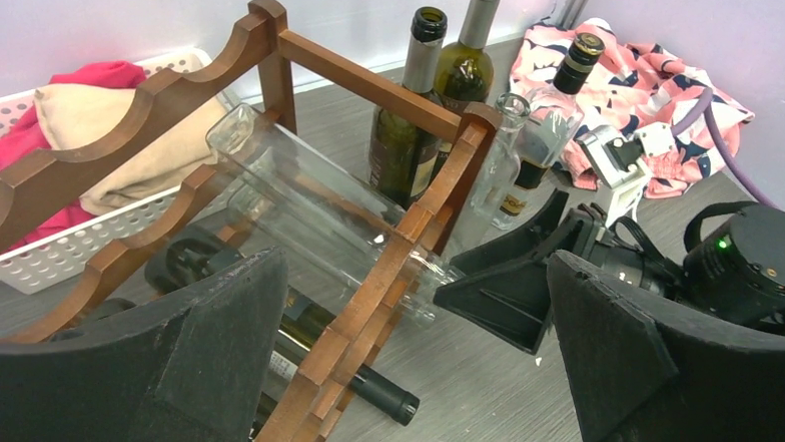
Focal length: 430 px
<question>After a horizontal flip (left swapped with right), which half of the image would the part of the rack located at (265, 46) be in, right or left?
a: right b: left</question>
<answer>a</answer>
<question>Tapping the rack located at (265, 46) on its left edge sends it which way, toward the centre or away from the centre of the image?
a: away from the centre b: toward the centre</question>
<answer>b</answer>
